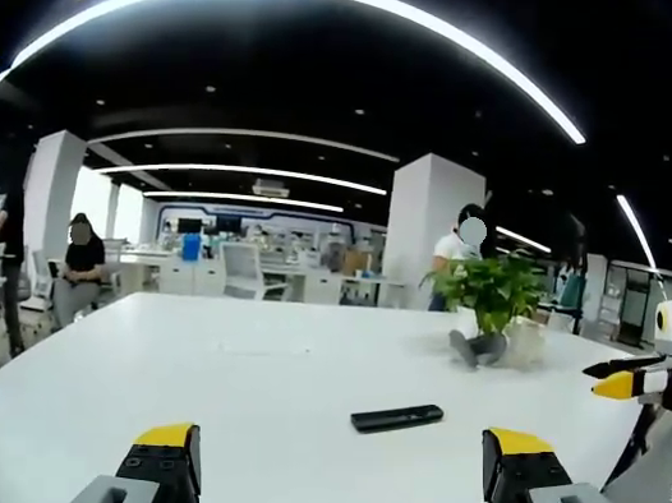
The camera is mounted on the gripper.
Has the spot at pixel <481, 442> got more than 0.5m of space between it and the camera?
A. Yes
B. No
B
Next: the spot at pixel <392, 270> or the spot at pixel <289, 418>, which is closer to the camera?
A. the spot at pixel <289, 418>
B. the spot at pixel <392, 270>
A
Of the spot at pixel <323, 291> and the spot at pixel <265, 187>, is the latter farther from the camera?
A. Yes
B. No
A
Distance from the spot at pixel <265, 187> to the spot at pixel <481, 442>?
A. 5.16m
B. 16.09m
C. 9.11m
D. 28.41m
A
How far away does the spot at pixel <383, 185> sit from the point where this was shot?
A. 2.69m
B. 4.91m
B
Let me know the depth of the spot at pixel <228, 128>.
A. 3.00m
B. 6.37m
A
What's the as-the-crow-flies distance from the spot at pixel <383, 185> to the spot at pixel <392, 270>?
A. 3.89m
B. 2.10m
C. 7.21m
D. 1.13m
B
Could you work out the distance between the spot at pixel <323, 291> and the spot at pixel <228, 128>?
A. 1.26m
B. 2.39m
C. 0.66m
B
